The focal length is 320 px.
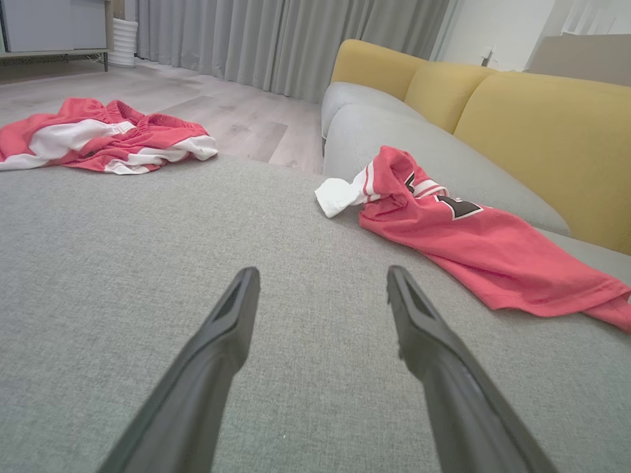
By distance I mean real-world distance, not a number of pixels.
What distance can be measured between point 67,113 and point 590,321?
597 millimetres

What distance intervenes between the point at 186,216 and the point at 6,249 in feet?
0.415

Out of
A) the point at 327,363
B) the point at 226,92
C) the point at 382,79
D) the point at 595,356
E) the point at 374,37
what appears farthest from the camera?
the point at 374,37

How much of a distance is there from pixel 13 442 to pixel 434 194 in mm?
392

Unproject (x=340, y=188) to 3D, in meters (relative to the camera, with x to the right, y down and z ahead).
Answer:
(0.029, -0.054, 0.366)

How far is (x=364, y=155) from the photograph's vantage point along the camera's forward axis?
0.787m

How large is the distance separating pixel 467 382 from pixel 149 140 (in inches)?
15.44

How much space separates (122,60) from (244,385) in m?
3.438

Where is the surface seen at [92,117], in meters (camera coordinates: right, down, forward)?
(-0.261, -0.140, 0.377)

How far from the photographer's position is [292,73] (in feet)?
11.459

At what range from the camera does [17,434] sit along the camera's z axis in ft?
0.453

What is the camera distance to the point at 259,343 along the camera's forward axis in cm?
19.8

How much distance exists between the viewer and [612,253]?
1.667 feet

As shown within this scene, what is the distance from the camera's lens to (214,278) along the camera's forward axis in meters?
0.233

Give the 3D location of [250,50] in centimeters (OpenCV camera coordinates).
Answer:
(-67.7, -193.0, 339.4)

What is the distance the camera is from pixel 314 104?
11.313ft

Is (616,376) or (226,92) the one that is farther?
(226,92)

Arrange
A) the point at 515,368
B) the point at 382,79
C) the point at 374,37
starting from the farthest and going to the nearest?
1. the point at 374,37
2. the point at 382,79
3. the point at 515,368

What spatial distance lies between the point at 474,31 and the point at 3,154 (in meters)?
2.946

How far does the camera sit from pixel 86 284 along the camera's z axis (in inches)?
8.12

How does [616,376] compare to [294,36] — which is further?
[294,36]

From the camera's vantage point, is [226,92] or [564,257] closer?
[564,257]

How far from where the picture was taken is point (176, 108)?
2057 millimetres
